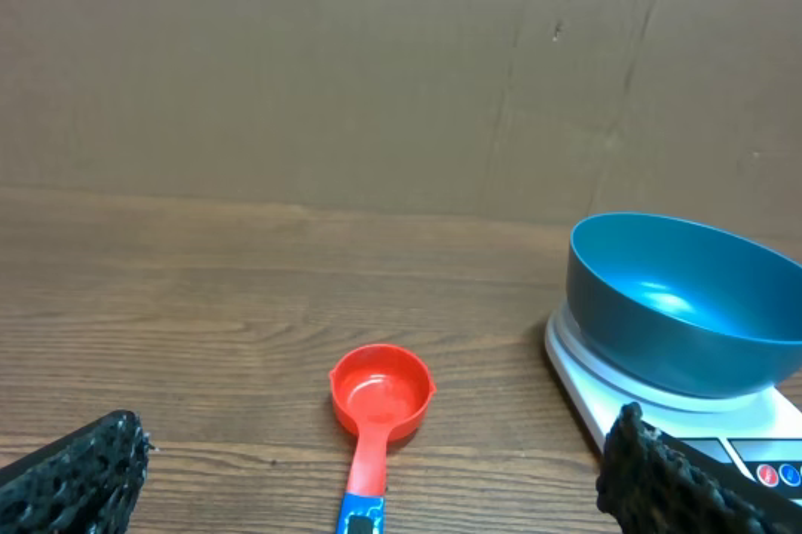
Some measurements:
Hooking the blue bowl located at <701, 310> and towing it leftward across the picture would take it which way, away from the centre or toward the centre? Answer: Toward the centre
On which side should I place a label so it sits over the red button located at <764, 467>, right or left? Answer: Right
